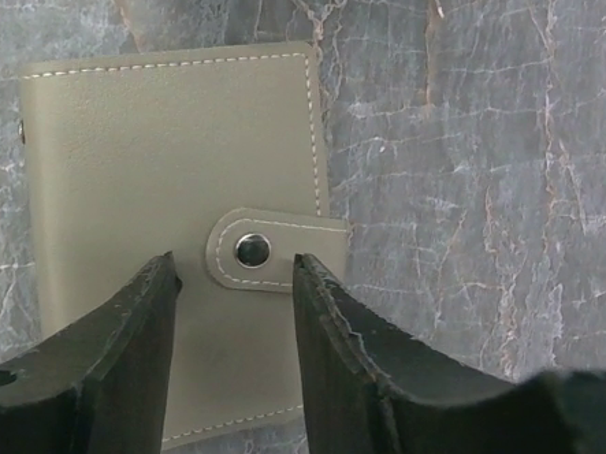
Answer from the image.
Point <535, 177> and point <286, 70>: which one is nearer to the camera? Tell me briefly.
Should be point <286, 70>.
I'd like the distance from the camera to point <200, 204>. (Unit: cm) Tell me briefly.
15.1cm, roughly.
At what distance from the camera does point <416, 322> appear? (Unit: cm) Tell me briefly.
Maybe 20.2cm.
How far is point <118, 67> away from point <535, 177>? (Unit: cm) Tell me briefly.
Approximately 14.5cm.
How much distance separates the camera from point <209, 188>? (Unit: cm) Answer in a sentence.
That's 15.2cm.
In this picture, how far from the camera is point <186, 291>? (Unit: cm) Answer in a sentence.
The camera is 15.4cm from point <186, 291>.
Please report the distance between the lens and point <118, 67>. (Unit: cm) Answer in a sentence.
I'd say 14.4cm.
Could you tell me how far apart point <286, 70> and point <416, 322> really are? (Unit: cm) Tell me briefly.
Roughly 9.5cm in a straight line.
